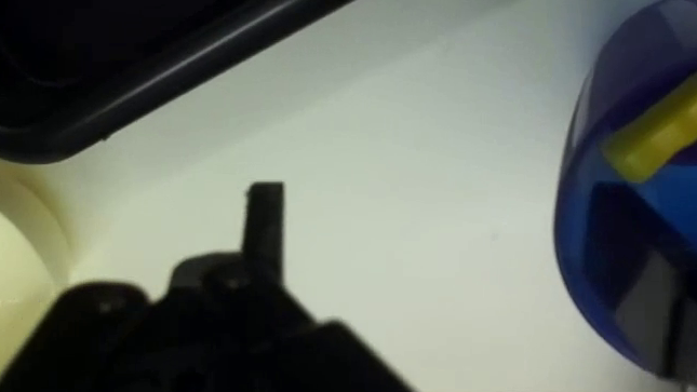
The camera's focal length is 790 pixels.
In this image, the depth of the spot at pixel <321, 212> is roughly 264 millimetres.
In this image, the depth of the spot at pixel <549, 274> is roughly 261 millimetres.
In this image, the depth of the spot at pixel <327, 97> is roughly 242 millimetres.
